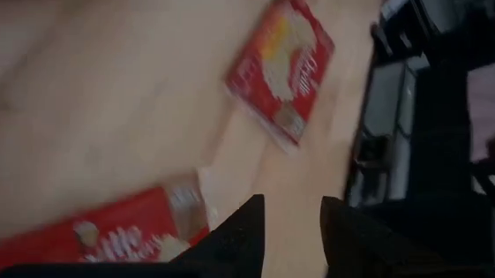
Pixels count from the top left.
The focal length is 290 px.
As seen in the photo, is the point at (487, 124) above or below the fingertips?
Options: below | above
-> above
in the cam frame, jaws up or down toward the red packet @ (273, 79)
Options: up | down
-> up
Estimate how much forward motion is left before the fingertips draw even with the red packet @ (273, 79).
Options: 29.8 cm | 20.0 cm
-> 20.0 cm
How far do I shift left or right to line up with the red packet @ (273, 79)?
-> 0.6 cm to the left.
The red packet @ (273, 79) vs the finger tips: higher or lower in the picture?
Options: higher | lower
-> higher
